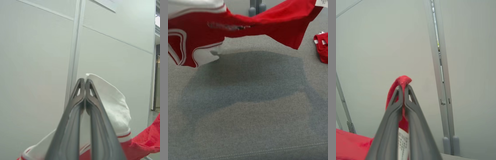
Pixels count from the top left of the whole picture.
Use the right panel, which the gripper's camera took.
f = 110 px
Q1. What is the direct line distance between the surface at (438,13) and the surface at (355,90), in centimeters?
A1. ~76.5 cm

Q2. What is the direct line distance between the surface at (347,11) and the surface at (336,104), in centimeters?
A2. ~80.4 cm

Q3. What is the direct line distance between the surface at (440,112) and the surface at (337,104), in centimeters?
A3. ~92.2 cm

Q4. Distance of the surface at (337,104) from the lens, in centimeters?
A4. ~93.0 cm

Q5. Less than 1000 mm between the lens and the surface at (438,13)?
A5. Yes

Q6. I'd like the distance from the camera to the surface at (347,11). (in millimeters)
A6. ~643 mm

